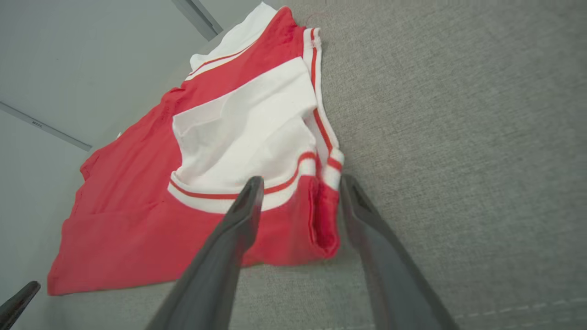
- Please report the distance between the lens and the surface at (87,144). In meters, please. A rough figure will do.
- 1.06 meters.
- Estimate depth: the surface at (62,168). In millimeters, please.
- 951 millimeters.
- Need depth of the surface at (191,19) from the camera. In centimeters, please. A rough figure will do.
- 65 centimeters.
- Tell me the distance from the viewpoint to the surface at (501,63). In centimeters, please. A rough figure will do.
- 11 centimeters.
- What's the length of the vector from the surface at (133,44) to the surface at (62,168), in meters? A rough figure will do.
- 0.70 meters.
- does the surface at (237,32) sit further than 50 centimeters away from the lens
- No.
